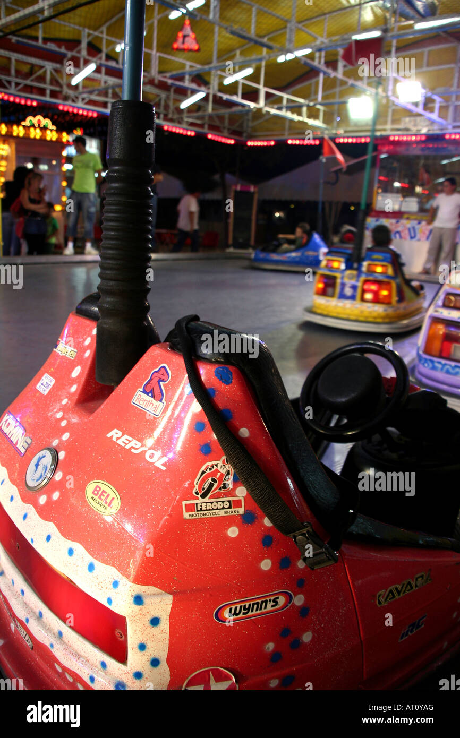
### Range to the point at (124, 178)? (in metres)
Roughly 1.931 metres from the viewpoint.

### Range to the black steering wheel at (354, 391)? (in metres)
Roughly 2.077 metres from the viewpoint.

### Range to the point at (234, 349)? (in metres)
Roughly 1.670 metres from the viewpoint.

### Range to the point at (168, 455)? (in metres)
Roughly 1.642 metres from the viewpoint.

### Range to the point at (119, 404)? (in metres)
Roughly 1.782 metres from the viewpoint.

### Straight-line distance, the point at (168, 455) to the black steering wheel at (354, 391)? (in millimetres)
approx 619 millimetres

